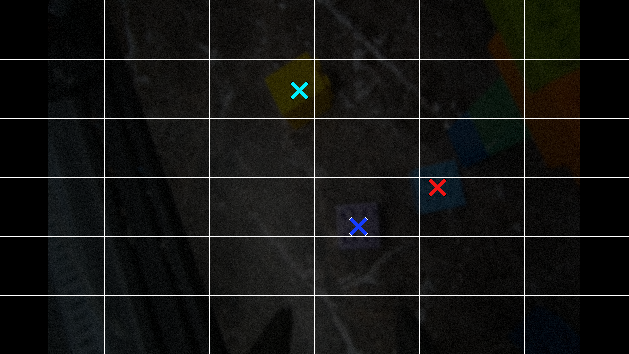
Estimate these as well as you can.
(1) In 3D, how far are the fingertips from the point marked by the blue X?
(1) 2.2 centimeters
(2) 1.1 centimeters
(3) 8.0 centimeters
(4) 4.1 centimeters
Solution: 3
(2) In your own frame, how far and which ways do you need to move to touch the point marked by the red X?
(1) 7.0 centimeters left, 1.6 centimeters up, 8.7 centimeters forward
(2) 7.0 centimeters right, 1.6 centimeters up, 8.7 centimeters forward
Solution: 2
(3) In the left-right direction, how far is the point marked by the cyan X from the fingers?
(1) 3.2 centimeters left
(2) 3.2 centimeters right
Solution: 1
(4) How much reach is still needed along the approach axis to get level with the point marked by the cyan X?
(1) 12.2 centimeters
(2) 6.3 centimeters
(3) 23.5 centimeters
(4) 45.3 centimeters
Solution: 1
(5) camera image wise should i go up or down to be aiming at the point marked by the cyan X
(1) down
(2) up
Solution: 2
